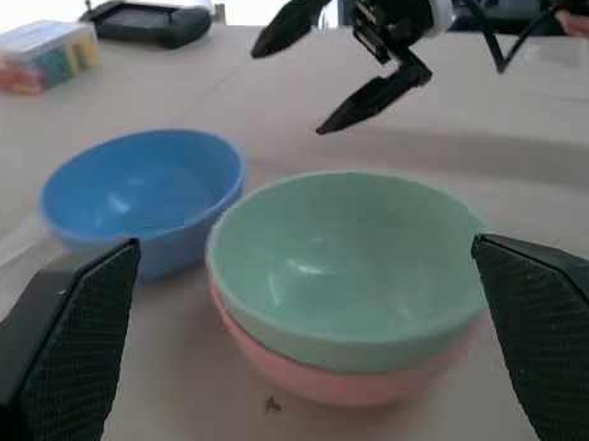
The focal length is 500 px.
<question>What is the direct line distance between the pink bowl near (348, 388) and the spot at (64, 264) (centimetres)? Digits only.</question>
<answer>14.8</answer>
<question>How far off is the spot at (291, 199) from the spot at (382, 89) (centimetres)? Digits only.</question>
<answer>11.7</answer>
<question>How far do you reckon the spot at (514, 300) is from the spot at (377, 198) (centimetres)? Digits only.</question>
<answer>19.8</answer>
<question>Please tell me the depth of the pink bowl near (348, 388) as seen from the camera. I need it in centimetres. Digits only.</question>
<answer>20.2</answer>
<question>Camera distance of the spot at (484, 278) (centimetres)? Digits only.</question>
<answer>10.5</answer>
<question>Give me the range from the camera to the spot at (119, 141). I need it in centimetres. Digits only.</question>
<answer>36.1</answer>
